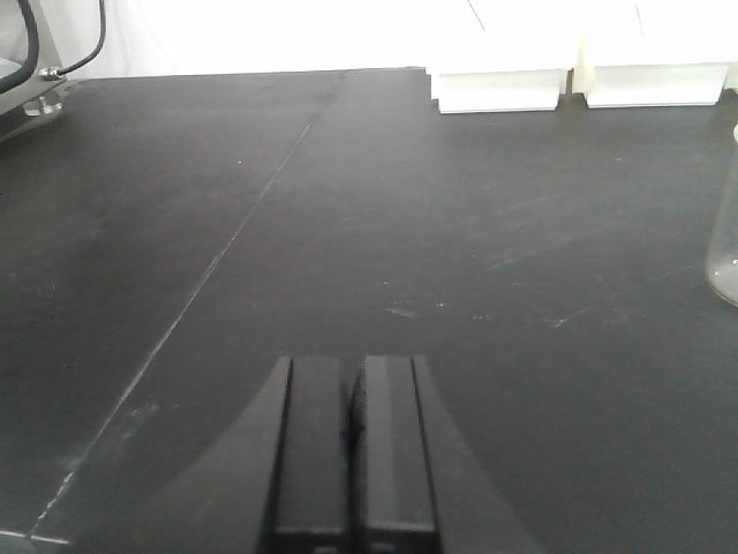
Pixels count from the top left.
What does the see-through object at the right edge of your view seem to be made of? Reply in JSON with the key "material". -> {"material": "clear glass or plastic"}
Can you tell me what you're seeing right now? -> I see a mostly empty, scuffed dark surface with my gripper's fingers at the bottom, two white containers at the back, a clear object at the right edge and some metal equipment with a cable at the upper left.
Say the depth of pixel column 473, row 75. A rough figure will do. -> 622 millimeters
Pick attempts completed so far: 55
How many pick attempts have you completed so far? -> 55 pick attempts
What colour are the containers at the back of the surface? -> They are white.
